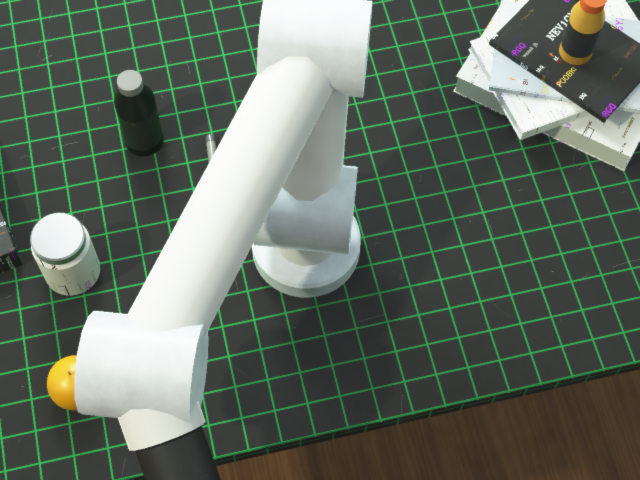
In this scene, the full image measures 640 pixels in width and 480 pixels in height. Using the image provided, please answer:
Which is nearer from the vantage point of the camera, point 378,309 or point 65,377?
point 65,377

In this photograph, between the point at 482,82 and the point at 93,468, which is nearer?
the point at 93,468

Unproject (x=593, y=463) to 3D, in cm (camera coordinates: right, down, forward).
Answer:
(51.5, 42.1, 213.5)

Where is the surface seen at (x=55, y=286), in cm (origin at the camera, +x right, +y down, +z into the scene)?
(-31.8, 5.6, 136.3)

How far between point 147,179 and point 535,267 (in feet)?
1.66

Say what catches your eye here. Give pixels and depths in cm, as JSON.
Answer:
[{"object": "jar", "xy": [65, 253], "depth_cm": 130.1}]

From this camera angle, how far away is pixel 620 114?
1.47 meters

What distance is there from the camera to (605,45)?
146.8 centimetres

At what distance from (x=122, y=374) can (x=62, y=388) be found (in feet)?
0.79

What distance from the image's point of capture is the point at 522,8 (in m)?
1.49

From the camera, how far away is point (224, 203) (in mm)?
1115

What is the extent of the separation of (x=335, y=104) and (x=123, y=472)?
48.1cm

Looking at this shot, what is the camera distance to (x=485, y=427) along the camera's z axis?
85.24 inches

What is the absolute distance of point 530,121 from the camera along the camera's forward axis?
56.65 inches

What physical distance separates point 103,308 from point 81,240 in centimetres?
10.9

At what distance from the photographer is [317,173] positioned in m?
1.24

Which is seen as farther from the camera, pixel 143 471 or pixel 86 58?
pixel 86 58

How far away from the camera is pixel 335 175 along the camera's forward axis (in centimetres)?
126.2
